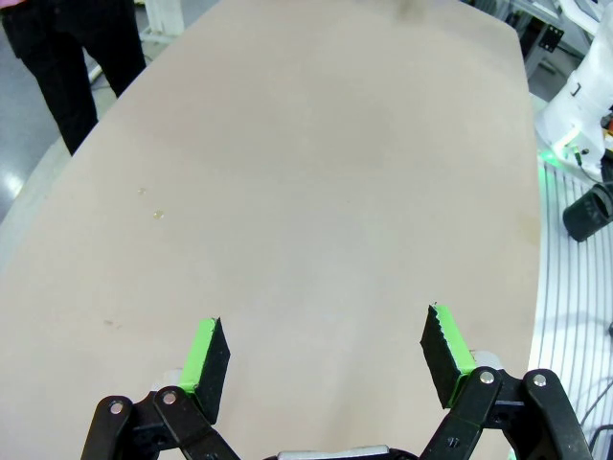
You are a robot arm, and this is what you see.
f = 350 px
The spot at pixel (81, 304) — depth, in cm?
30.3 centimeters.

What depth does the camera see the spot at pixel (112, 433) at, in cm?
7.3 centimeters.

Depth of the spot at pixel (301, 133) from the viewer, in cm?
41.6 centimeters.

Depth of the spot at pixel (343, 240) from the viewer, in cm?
35.9 centimeters.

What's the depth to the spot at pixel (542, 372), in cm?
8.3 centimeters.

How long would a straight line from the spot at pixel (135, 228) to the spot at pixel (71, 190) be, in cm?
11.6 centimeters.

Give me the depth of the spot at pixel (71, 190). Report lengths in cm.
35.7 centimeters.

